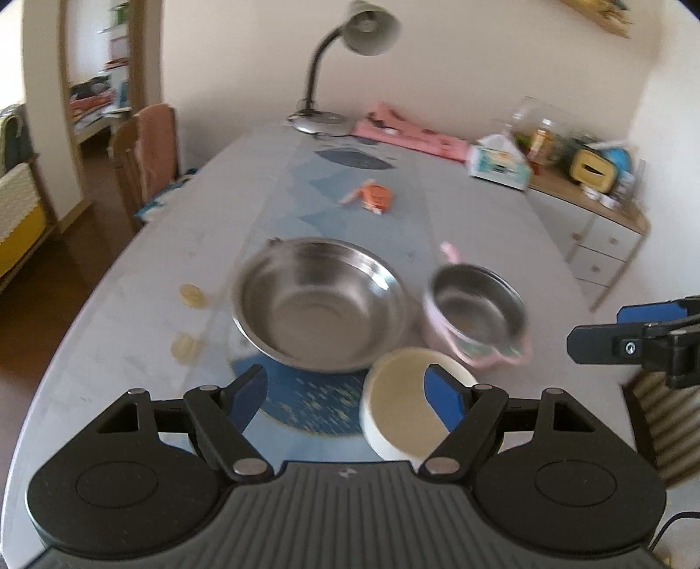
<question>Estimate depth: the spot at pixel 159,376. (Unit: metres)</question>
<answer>0.296 m</answer>
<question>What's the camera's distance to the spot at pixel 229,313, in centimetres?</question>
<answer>36.8 cm</answer>
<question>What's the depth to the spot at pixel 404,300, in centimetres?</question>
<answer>34.8 cm</answer>
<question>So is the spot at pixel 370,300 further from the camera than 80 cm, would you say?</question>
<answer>no</answer>
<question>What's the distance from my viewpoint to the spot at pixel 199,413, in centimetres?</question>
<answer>8.0 cm</answer>
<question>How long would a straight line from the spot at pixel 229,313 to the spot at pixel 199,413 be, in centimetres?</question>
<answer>30.4 cm</answer>
